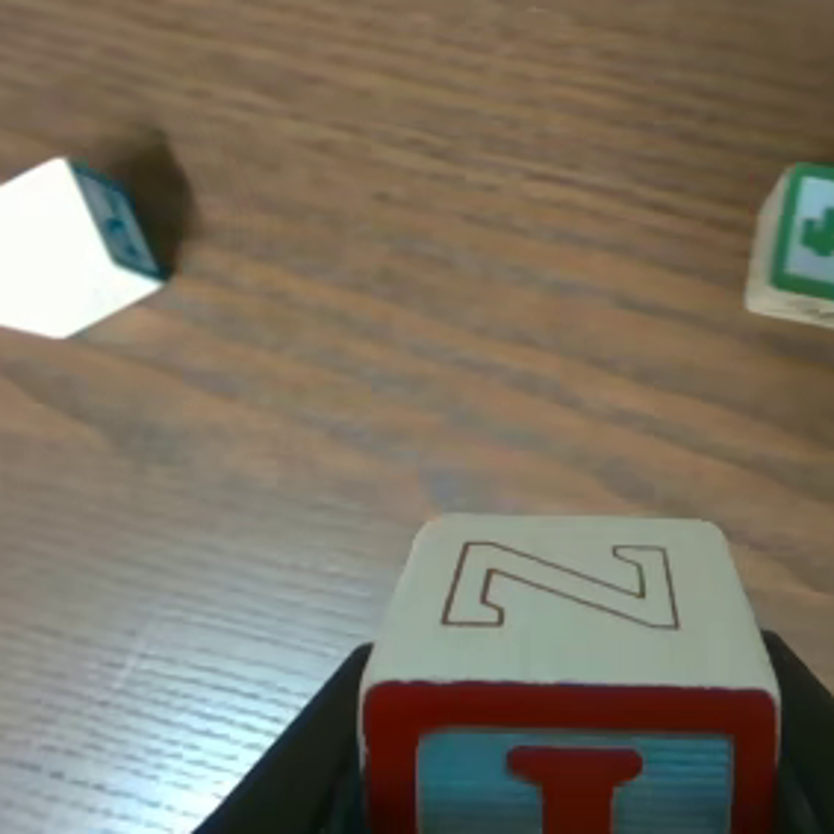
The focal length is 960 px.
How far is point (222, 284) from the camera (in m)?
0.24
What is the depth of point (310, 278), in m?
0.24
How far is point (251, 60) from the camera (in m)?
0.25
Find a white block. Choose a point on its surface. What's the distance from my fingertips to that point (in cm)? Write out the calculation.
Where the fingertips would meet: at (548, 714), depth ≈ 9.5 cm
White block: at (51, 246), depth ≈ 21.5 cm
Ahead = object depth − fingertip depth = 21.5 − 9.5 = 12.0 cm
Right of the fingertips ≈ -11.2 cm
Down from the fingertips ≈ -6.1 cm
Total distance = √(ahead² + right² + down²) = √(12.0² + (-11.2)² + (-6.1)²) = 17.5 cm
